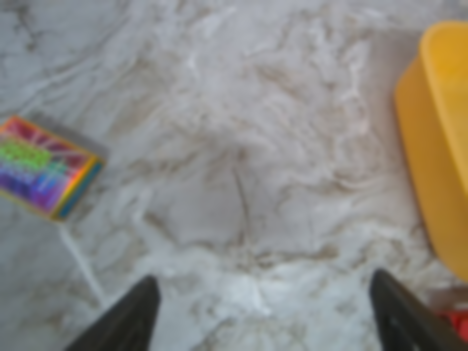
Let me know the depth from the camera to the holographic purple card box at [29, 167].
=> 7.7 in
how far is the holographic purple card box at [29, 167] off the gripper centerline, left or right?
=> left: 7.9 in
